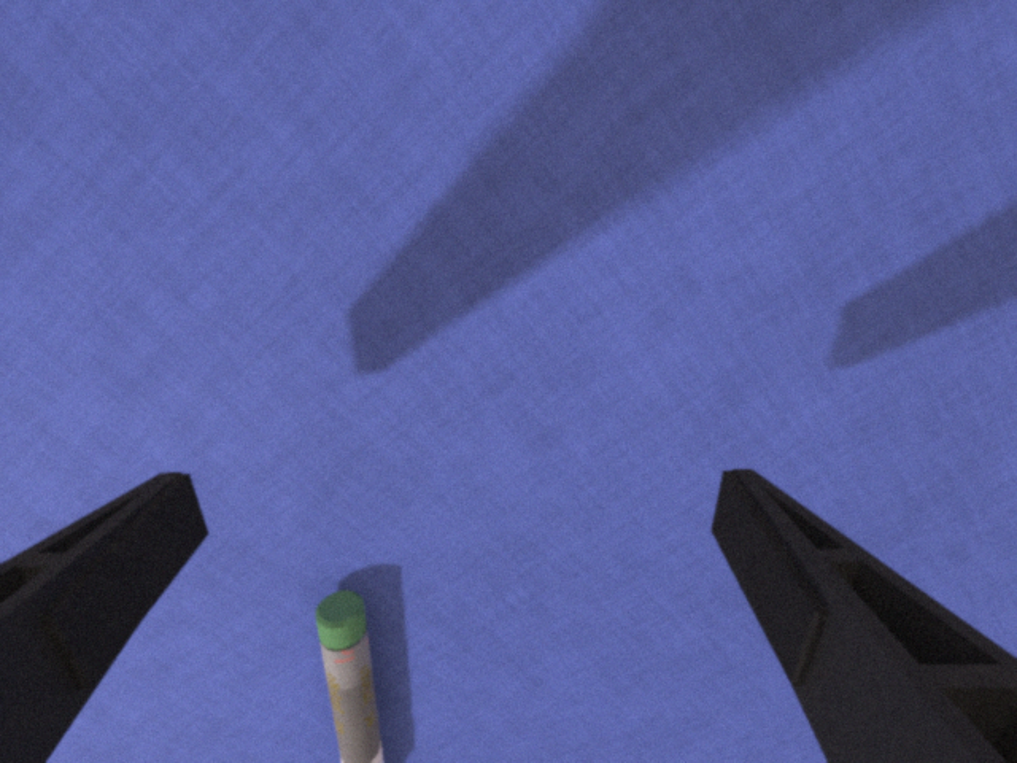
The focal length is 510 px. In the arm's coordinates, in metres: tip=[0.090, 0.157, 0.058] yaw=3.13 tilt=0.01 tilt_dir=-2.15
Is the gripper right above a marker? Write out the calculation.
Marker: at (350, 676)
Going straight down, the gripper lands at: (467, 429)
Gap right in the image: about -0.033 m
Gap up in the image: about -0.069 m
Image right, in the arm's axes = (cos(yaw), sin(yaw)) = (cos(3.13), sin(3.13)) = (-1.000, 0.012)
Image up, in the arm's axes = (-sin(yaw), cos(yaw)) = (-0.012, -1.000)
Move = gap right * image right + gap up * image up = -0.033 * (-1.000, 0.012) + (-0.069) * (-0.012, -1.000) = (0.034, 0.069) m
Goal = tip + move = (0.090, 0.157) + (0.034, 0.069) = (0.124, 0.226) m
Distance to move = sqrt(0.034^2 + 0.069^2) = 0.077 m
Lined up (within 0.02 m)? 0.077 >= 0.02, so no
